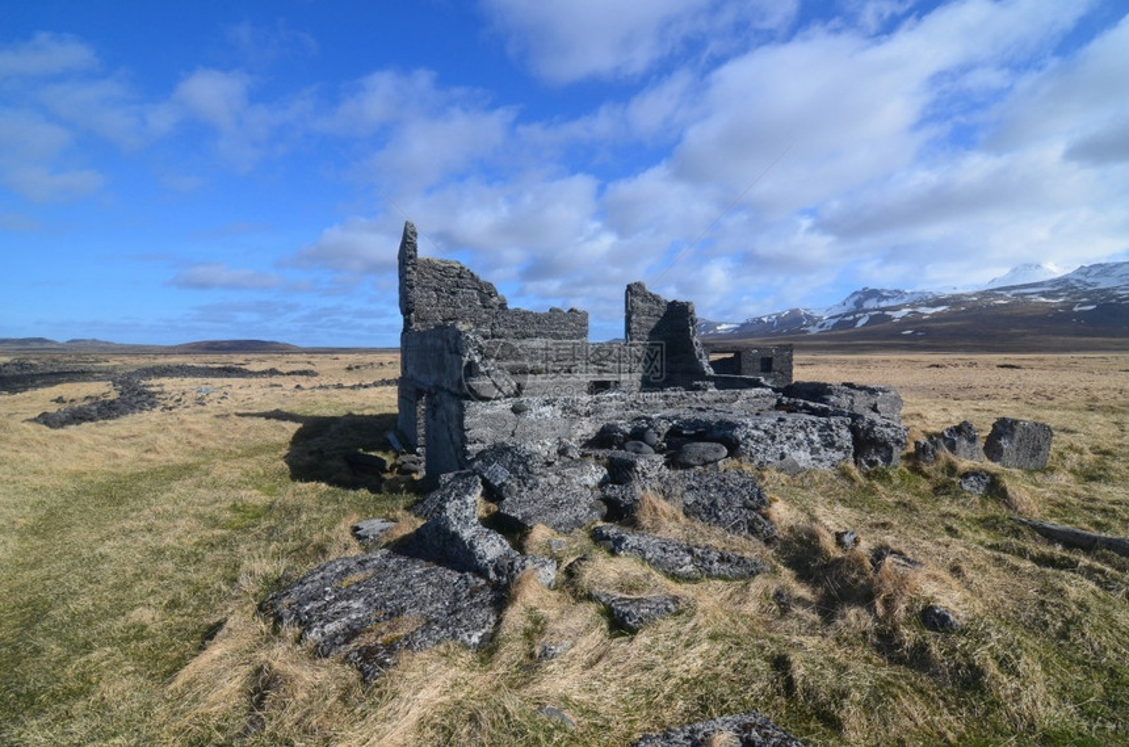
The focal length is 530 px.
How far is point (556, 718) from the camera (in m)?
3.617
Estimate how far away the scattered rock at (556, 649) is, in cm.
428.9
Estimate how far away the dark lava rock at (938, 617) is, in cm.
447.7
